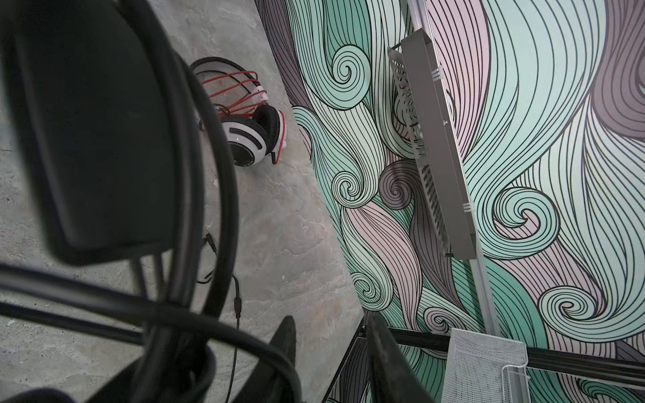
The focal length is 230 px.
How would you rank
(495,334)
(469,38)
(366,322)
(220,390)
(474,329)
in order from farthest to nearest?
(366,322) → (474,329) → (495,334) → (469,38) → (220,390)

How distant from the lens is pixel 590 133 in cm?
41.4

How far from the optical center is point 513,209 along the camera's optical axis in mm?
506

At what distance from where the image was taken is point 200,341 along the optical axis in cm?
6.1

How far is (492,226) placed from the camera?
0.536 m

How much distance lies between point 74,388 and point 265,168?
42.5cm

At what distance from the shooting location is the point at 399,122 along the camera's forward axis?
577 millimetres

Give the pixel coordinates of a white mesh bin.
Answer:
[484,366]

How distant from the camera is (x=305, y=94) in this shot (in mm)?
675

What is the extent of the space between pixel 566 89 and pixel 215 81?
2.245 ft

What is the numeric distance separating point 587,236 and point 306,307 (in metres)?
0.625

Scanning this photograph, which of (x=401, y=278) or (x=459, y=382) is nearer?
(x=459, y=382)

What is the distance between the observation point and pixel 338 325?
2.213 feet

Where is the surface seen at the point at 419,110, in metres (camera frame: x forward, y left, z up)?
(0.400, -0.154, 0.144)

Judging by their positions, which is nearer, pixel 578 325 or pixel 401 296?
pixel 578 325

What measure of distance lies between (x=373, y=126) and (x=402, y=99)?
0.199 meters

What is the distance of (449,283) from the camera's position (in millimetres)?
634

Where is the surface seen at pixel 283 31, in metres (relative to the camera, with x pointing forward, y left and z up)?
(0.648, 0.137, 0.446)
